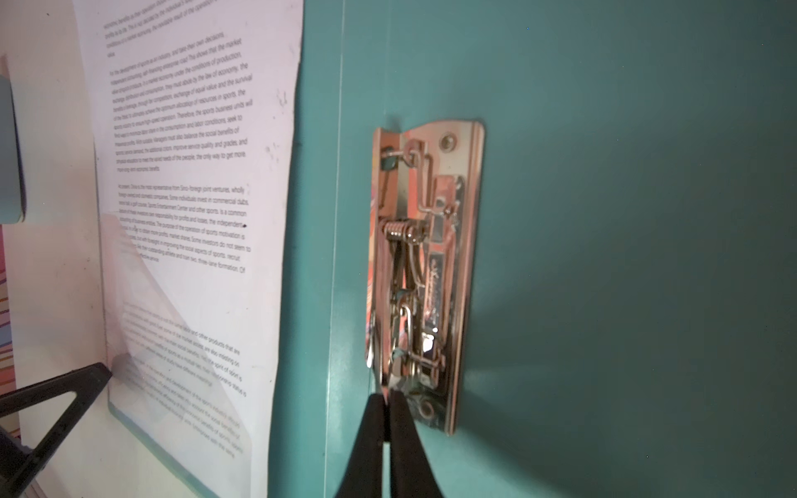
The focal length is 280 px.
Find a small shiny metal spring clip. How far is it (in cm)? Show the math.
Pixel: (426, 266)
Endpoints: (368, 270), (471, 278)
Size in pixels = √((471 − 368)² + (278 − 270)²) = 103 px
True size ≈ 3.3 cm
Distance from the camera = focal length × true size ÷ size in pixels = 280 × 3.3 ÷ 103 = 9.0 cm
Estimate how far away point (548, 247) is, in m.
0.08
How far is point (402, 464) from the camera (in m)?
0.06
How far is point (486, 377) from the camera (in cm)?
9.3
